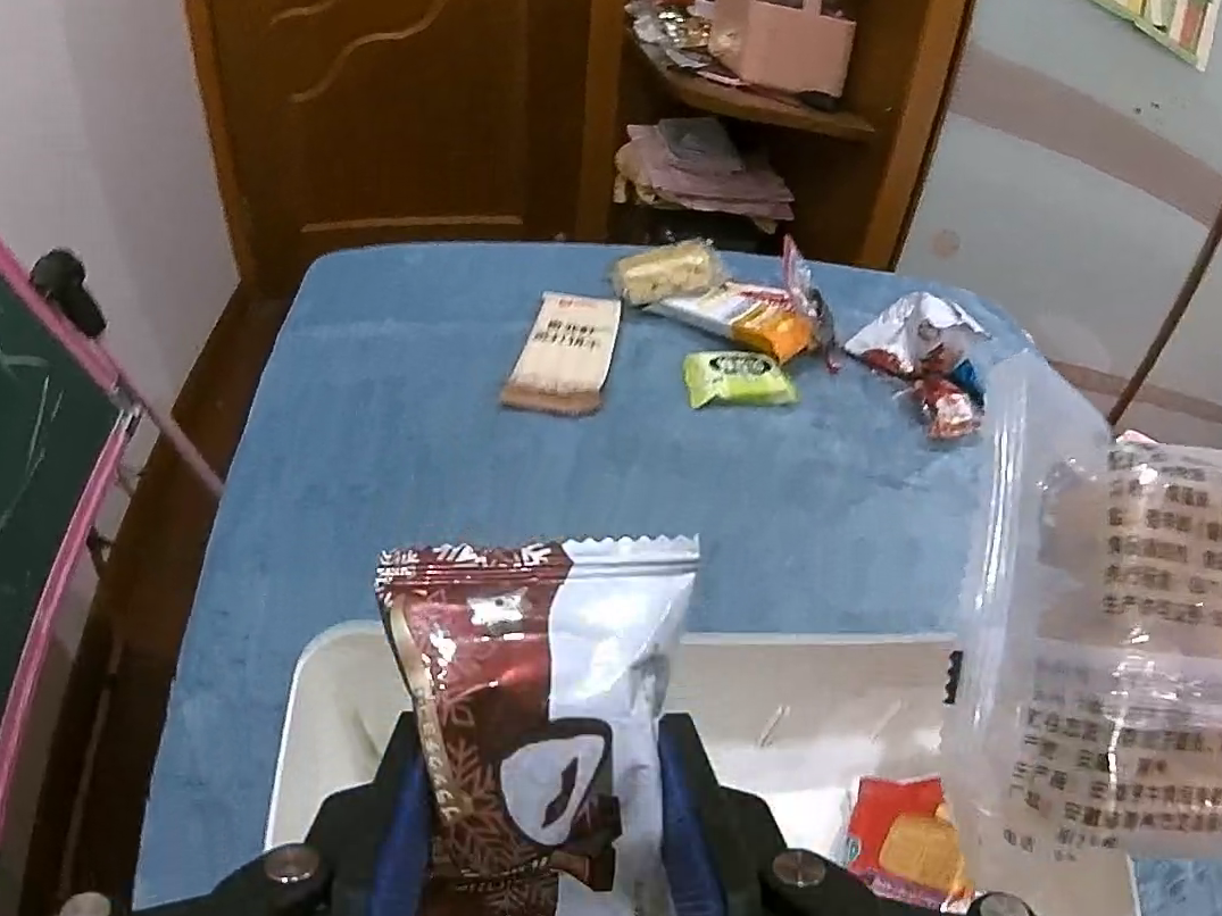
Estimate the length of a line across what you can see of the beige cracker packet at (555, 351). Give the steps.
Actual size ~ 5.8 cm
Edges: (525, 345), (611, 363)
Size in pixels = sqrt((611 - 525)**2 + (363 - 345)**2) = 88 px
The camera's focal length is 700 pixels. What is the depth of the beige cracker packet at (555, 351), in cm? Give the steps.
Depth = focal length * actual size / size in pixels = 700 * 5.8 / 88 = 46.1 cm
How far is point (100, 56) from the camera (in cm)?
78.0
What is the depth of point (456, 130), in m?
1.331
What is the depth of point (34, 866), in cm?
76.1
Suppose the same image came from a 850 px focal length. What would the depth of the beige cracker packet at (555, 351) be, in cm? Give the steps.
Depth = focal length * actual size / size in pixels = 850 * 5.8 / 88 = 56.0 cm
